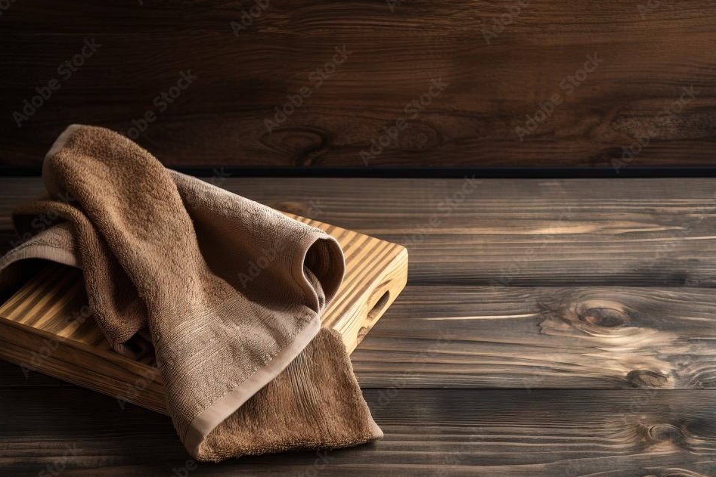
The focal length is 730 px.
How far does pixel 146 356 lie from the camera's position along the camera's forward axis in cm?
69

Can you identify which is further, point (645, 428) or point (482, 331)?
point (482, 331)

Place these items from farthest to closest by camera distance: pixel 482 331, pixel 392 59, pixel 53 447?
1. pixel 392 59
2. pixel 482 331
3. pixel 53 447

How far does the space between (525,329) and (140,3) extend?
2.29ft

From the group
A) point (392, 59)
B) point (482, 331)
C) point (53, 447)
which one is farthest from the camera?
point (392, 59)

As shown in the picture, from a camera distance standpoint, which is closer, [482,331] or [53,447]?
[53,447]

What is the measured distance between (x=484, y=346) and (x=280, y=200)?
0.41 m

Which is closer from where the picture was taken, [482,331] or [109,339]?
[109,339]

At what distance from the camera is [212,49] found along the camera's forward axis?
3.54 feet

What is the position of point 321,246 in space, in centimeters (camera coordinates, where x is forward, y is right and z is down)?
(73, -4, 1)

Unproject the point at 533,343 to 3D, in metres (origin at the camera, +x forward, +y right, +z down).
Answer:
(0.81, 0.19, 0.12)

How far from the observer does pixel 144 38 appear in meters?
1.07

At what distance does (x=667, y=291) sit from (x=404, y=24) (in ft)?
1.71

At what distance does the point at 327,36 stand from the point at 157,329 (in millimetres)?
578

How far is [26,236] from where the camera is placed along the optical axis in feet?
2.79

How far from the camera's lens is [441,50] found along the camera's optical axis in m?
1.10

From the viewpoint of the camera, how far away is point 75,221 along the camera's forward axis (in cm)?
71

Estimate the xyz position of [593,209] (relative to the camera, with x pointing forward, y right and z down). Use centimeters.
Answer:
(107, 34, -4)

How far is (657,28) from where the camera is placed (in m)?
1.10

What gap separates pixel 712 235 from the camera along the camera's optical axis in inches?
40.3

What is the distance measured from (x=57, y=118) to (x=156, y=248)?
522mm

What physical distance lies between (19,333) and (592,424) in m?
0.57

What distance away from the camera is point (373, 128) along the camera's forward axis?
115cm
